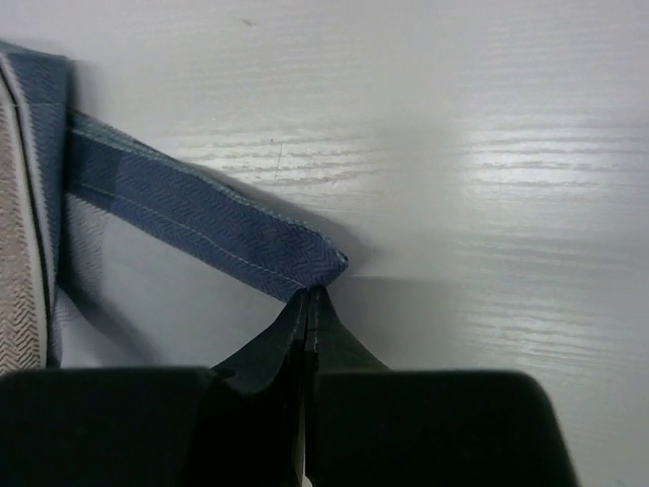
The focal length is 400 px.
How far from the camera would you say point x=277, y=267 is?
153 millimetres
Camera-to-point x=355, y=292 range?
159 millimetres
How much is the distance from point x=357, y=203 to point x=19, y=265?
141 millimetres
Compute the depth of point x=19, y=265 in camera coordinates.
163 millimetres
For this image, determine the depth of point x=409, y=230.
151 millimetres
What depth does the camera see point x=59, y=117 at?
160 millimetres
